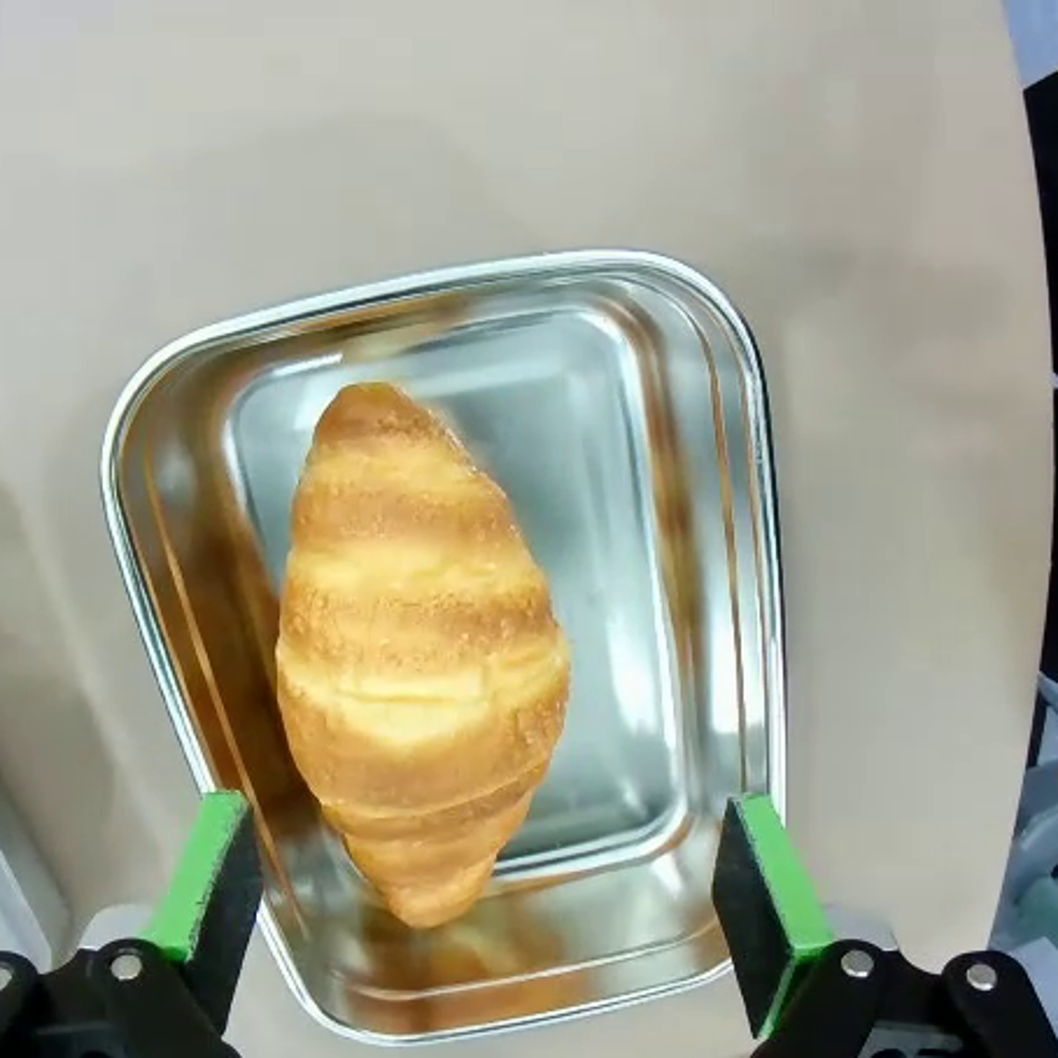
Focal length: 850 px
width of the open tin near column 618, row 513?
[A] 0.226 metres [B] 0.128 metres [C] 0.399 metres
[B] 0.128 metres
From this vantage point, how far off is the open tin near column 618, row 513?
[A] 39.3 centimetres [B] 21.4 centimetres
[B] 21.4 centimetres
